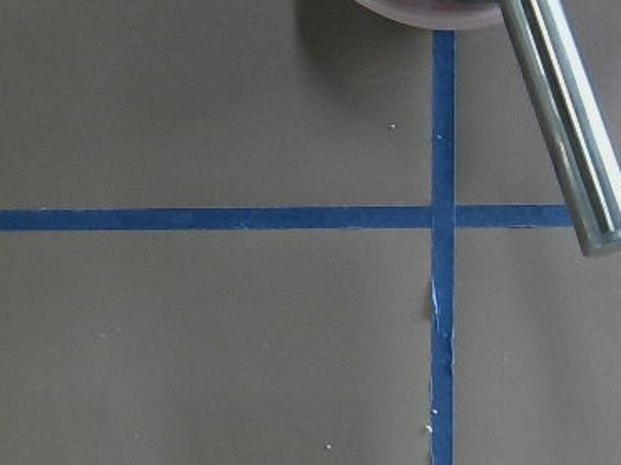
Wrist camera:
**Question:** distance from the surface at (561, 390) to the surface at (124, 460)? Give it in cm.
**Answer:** roughly 20.3cm

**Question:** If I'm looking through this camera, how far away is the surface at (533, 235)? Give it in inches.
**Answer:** 13.2in, roughly.

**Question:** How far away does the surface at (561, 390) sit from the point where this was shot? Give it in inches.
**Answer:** The surface at (561, 390) sits about 12.9in away.

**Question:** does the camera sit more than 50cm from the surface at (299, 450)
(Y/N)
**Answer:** N

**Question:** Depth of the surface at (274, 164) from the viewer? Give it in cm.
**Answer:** 36.0cm from the camera.

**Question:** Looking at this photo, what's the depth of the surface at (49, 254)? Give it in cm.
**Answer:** Depth: 37.7cm.

